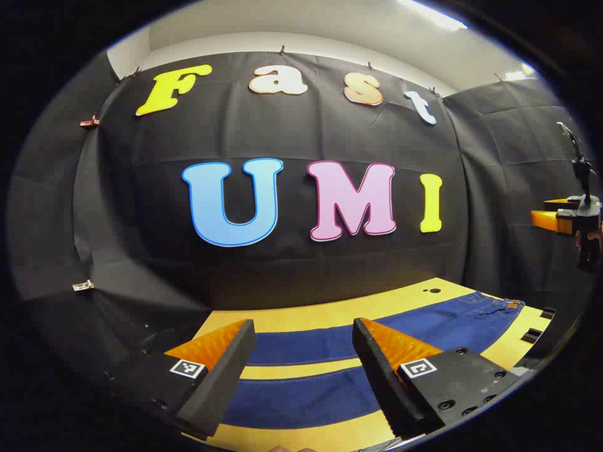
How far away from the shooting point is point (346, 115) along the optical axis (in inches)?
28.50

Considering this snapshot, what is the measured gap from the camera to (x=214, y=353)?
3.31 inches

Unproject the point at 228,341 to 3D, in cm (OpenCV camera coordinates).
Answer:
(-4.7, 8.3, 10.2)

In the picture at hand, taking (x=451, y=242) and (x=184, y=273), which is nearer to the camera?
(x=184, y=273)

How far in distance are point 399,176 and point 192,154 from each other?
842mm

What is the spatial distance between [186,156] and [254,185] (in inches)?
12.06

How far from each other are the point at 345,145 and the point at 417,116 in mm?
528

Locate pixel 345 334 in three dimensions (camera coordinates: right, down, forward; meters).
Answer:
(0.136, 0.386, 0.536)

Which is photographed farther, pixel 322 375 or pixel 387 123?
pixel 387 123

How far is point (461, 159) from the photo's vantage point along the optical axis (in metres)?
0.835

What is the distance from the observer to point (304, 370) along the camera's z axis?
1.251 ft

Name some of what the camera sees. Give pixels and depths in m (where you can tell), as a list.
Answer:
- jeans [343, 342]: 0.492 m
- waist [500, 307]

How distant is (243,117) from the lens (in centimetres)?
65.6

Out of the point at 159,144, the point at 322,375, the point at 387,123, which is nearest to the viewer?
the point at 322,375

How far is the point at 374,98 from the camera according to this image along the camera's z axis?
29.37 inches

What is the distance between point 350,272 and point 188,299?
26.63 inches

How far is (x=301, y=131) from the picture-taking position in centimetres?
68.6

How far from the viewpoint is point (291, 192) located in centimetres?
69.6
